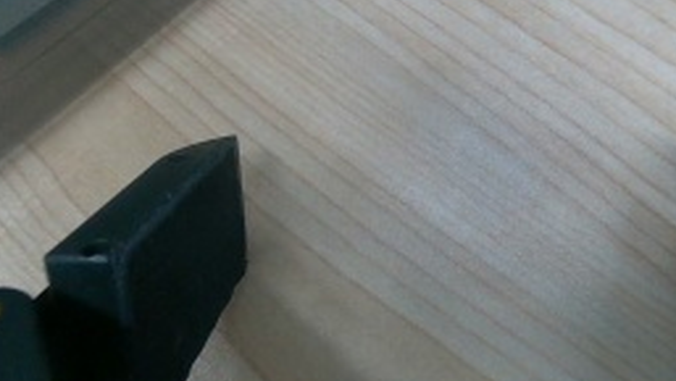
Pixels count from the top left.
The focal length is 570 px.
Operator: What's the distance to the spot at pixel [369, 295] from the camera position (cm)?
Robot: 10.0
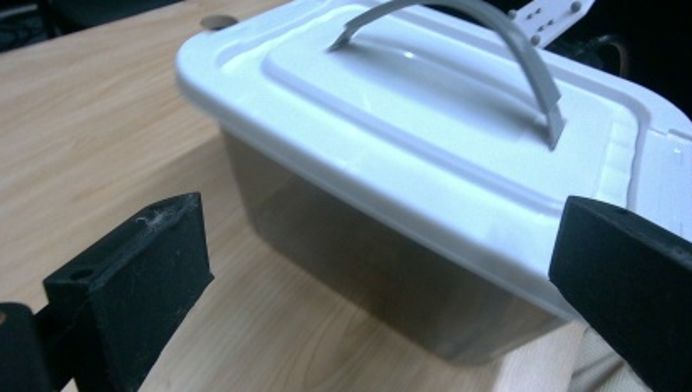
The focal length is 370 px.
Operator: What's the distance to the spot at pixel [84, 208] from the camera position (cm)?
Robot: 27.3
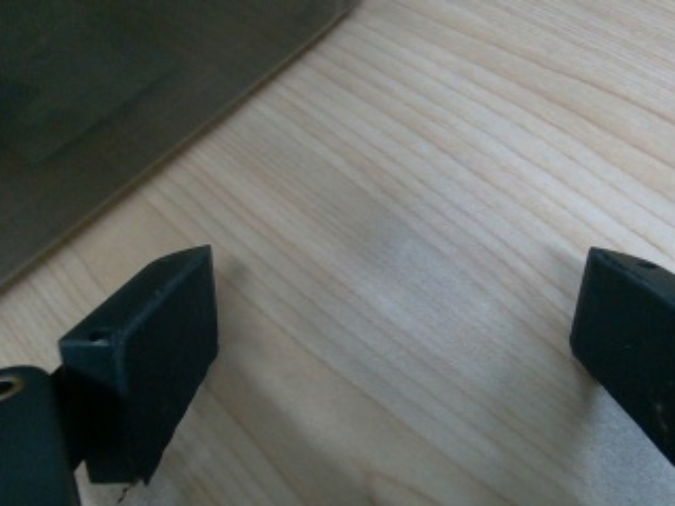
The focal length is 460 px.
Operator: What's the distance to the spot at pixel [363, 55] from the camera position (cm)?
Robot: 14.5
